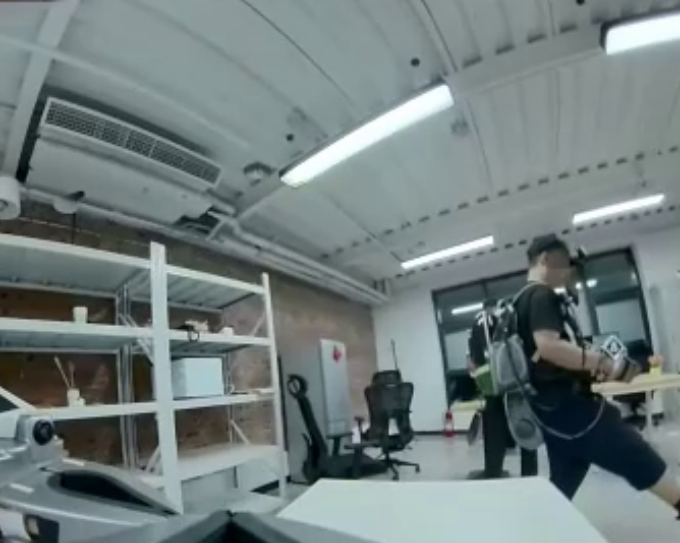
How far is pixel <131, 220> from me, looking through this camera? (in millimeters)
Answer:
Roughly 2152 millimeters from the viewpoint.
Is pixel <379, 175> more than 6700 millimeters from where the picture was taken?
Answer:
Nope
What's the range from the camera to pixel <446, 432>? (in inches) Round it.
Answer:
Somewhere near 201 inches.
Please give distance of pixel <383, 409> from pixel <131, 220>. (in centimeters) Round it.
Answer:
Just about 294 centimeters.
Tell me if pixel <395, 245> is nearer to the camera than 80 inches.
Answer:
Nope
